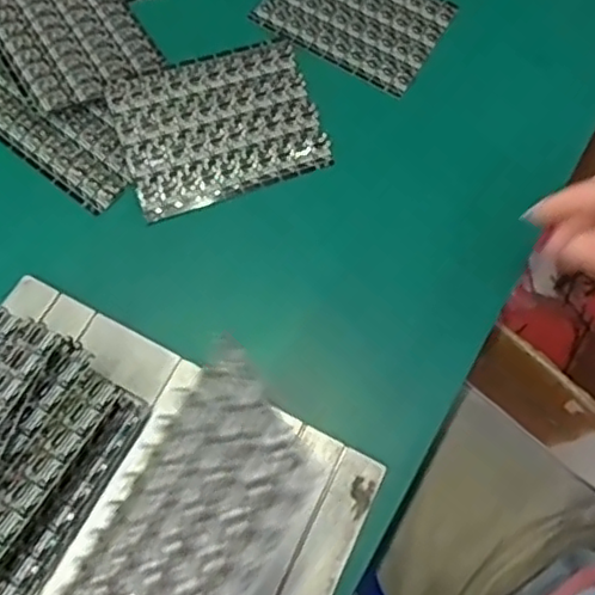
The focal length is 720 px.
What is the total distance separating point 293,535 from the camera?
1.110 feet

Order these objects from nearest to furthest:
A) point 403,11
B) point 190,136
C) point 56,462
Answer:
1. point 56,462
2. point 190,136
3. point 403,11

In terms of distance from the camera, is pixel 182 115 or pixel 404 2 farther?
pixel 404 2

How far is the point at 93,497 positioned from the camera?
0.325 metres

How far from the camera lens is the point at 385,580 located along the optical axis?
1.959ft

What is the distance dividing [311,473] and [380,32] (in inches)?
10.39

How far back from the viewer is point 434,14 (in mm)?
437

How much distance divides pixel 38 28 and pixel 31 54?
21 millimetres

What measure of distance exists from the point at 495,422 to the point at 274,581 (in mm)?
319

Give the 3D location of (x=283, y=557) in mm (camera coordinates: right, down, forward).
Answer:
(-5, 111, 336)

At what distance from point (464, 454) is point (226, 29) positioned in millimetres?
377

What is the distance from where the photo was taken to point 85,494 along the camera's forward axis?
0.322 metres

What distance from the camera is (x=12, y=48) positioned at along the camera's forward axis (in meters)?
0.393

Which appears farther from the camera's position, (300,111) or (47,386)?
(300,111)

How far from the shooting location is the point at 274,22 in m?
0.432

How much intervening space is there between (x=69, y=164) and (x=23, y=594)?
0.207m

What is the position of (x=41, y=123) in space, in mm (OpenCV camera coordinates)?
(-144, -99, 402)

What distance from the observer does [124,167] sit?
39.4 cm

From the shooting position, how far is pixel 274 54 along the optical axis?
1.343 ft

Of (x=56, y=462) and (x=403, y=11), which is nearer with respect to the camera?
(x=56, y=462)

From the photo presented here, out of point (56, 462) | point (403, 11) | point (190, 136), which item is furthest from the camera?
point (403, 11)

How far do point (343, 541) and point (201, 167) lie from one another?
0.201m

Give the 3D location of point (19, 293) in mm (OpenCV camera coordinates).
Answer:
(-136, -4, 366)
